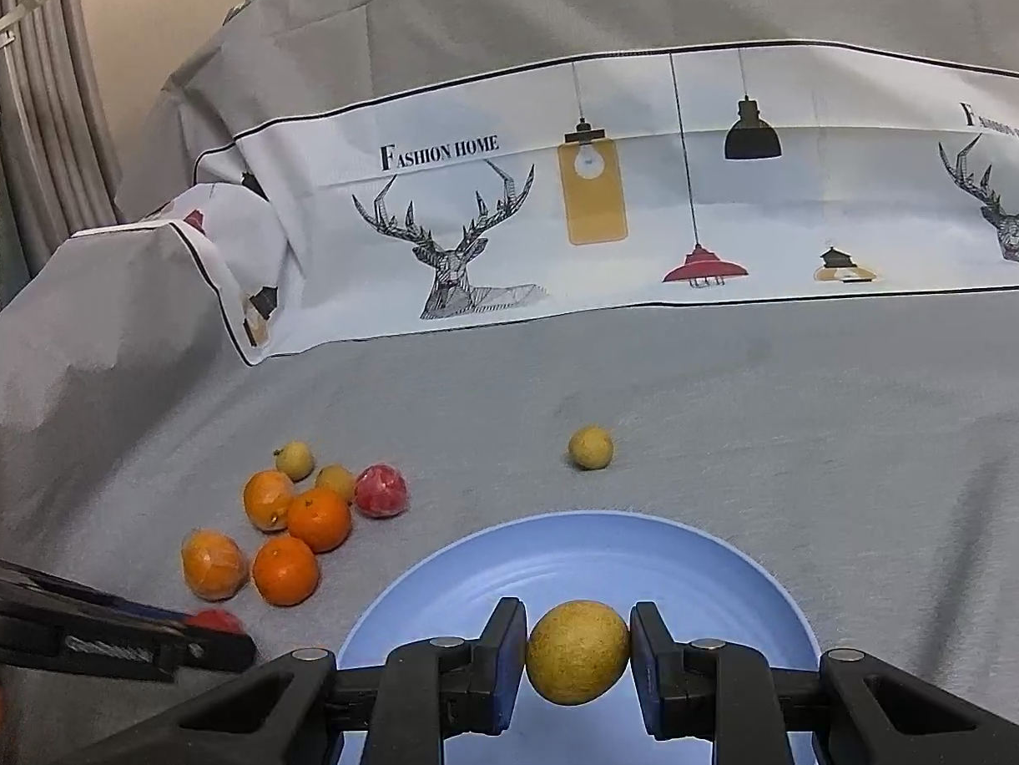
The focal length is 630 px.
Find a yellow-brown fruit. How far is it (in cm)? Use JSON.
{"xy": [577, 652], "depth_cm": 12.9}
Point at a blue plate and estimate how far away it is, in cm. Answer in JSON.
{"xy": [669, 559], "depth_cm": 28.7}
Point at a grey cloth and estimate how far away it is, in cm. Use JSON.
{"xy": [917, 453], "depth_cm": 34.1}
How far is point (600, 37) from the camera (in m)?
0.518
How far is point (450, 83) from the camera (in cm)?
55.6
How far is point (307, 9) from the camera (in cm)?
52.7
